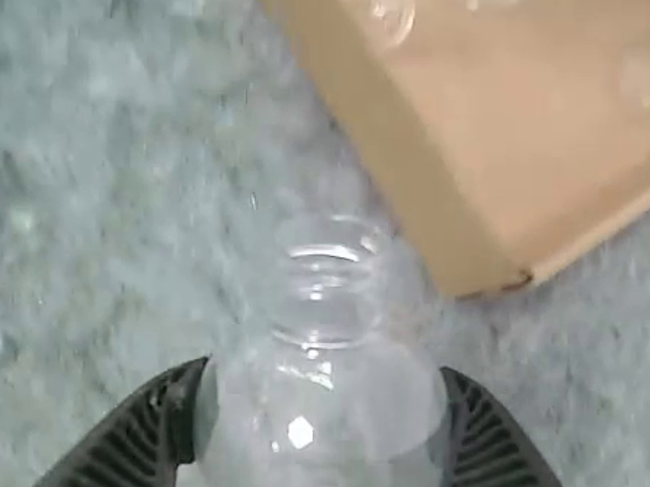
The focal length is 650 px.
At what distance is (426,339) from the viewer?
23.1 cm

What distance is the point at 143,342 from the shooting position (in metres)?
0.207

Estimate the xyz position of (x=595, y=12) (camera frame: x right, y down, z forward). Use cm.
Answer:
(10.9, -9.3, 27.3)

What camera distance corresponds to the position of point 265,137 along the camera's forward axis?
0.230 meters

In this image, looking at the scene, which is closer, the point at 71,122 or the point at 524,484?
the point at 524,484

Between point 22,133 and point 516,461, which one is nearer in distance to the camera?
point 516,461

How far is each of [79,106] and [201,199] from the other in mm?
49

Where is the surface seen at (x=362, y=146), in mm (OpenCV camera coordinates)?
(13, -33, 227)

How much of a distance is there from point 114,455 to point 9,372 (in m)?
0.116

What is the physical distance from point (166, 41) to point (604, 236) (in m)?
0.154

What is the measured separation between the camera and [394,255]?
234 mm

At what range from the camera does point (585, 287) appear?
251 millimetres

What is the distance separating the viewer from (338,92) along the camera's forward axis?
0.221 meters

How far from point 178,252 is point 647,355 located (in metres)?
0.180

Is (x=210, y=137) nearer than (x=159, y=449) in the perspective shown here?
No

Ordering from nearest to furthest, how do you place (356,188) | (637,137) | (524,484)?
(524,484) < (356,188) < (637,137)

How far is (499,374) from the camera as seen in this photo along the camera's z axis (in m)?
0.235

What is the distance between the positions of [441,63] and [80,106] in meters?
0.131

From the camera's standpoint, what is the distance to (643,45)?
0.905 feet

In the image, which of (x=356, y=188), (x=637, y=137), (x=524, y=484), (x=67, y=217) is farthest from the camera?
(x=637, y=137)

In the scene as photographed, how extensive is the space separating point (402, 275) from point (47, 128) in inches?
5.05

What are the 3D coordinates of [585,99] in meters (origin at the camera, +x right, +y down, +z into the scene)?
(0.102, -0.056, 0.265)

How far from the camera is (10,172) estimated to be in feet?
0.679
